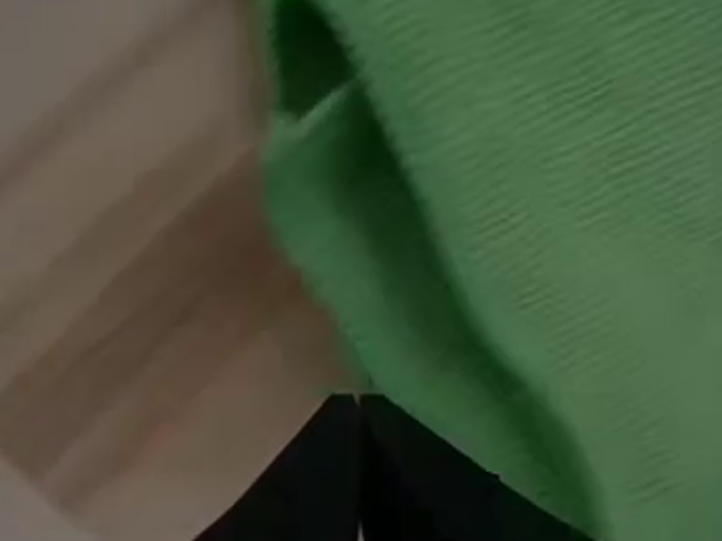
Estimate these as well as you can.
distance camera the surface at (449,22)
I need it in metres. Roughly 0.11 metres from the viewpoint.
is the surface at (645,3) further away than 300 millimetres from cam No
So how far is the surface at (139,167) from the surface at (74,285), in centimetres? Close to 2 centimetres.
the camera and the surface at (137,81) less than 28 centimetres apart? Yes
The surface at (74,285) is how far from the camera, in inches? Its depth is about 4 inches.
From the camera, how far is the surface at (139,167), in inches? Its depth is about 5 inches.
